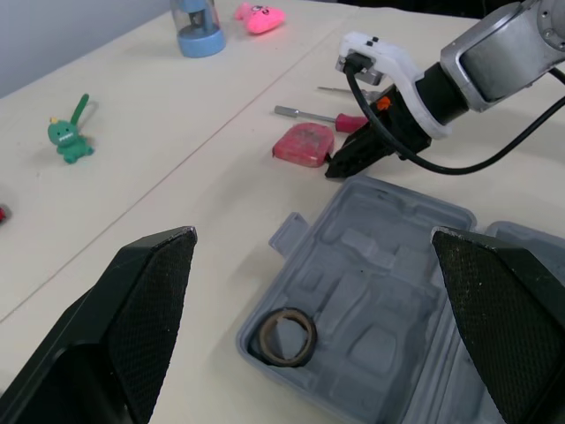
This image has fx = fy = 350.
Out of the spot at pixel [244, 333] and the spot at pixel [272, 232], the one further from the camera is the spot at pixel [272, 232].
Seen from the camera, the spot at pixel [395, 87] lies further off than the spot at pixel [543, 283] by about 22.6cm.
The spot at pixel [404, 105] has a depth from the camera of 28.3cm.
